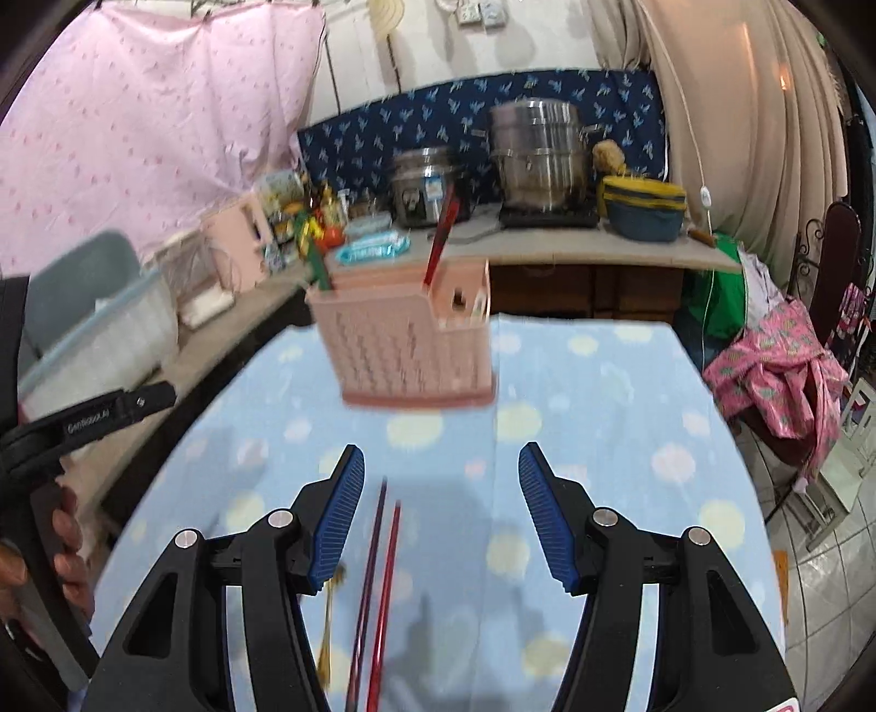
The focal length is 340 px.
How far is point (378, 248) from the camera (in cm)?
82.0
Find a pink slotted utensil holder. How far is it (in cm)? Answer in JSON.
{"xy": [399, 344], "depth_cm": 33.9}
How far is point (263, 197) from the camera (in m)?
1.059
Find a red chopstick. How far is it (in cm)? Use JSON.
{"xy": [397, 515], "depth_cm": 27.1}
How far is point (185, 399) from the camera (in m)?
0.456
